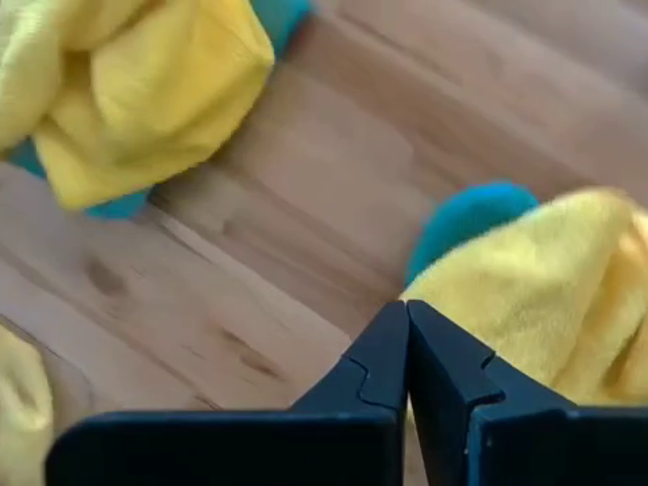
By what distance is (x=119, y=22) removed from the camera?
23.8 cm

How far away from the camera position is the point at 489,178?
271 mm

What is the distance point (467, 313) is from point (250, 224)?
0.515ft

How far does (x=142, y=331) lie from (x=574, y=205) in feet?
0.961

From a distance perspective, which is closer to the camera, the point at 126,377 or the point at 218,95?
the point at 218,95

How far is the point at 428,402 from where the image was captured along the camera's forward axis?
0.079 meters

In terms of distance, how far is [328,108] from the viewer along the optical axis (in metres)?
0.296

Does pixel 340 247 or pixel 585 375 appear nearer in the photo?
pixel 585 375

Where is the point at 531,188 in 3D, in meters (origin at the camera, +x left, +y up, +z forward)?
(-0.131, 0.035, 0.265)

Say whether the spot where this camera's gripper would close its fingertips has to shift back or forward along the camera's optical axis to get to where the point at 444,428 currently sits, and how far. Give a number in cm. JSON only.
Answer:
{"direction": "back", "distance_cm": 3.8}

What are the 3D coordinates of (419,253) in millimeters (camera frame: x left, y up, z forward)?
(-59, -6, 265)

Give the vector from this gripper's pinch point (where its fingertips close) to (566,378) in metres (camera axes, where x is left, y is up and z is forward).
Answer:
(-0.105, -0.052, 0.110)

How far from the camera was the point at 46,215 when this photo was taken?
345 mm

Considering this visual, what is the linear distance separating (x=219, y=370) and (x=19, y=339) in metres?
0.152

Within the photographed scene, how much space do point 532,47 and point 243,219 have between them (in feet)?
0.721

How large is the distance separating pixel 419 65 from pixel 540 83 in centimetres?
7.8

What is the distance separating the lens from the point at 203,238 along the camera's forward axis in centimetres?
31.6

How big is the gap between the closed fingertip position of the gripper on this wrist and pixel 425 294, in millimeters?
149

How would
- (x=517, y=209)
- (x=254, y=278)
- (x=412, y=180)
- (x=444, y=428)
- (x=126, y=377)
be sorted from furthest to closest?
(x=126, y=377), (x=254, y=278), (x=412, y=180), (x=517, y=209), (x=444, y=428)

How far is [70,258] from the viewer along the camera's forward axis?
1.116ft

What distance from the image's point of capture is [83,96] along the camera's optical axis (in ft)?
0.867

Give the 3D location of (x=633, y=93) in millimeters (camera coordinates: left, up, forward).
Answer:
(-191, 92, 251)

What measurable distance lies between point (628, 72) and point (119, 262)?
364 mm

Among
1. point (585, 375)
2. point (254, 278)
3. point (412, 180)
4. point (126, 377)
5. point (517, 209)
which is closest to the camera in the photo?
point (585, 375)

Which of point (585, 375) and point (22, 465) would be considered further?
point (22, 465)

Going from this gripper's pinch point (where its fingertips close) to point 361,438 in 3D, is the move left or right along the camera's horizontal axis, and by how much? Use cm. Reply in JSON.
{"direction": "left", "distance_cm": 1.9}

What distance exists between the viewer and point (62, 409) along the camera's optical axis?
33.9cm
